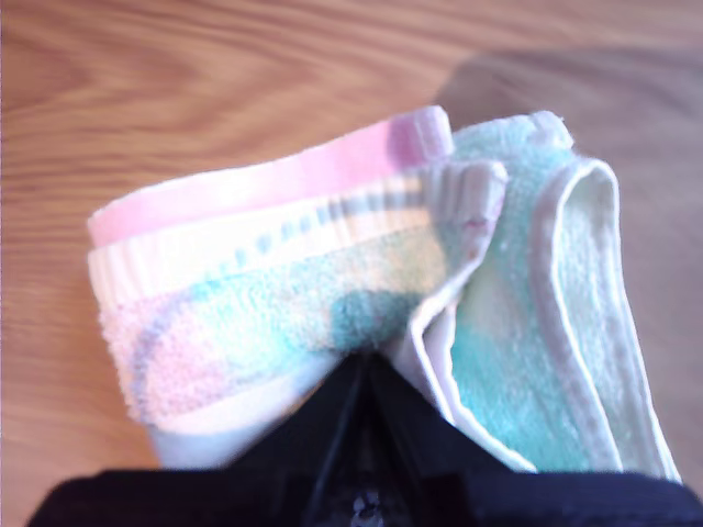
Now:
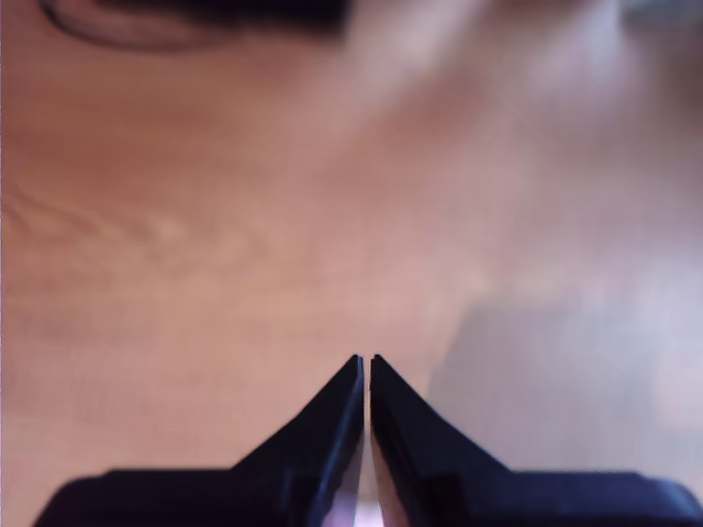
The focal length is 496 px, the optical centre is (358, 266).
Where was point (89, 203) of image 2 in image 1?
out of view
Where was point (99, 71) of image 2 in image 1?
out of view
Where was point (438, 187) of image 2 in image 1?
out of view
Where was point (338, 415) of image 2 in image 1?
on the gripper
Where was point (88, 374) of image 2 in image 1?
[28, 322]
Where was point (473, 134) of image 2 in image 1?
out of view
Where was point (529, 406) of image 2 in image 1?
out of view
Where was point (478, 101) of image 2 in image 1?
out of view
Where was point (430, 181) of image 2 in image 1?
out of view
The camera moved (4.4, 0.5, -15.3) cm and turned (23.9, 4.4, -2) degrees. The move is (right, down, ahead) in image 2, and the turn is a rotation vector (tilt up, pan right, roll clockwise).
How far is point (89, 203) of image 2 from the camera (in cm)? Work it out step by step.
In image 1: out of view, so can't triangulate
Estimated depth ~ 29.3 cm
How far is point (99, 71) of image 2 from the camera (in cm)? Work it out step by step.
In image 1: out of view, so can't triangulate
Estimated depth ~ 32.5 cm
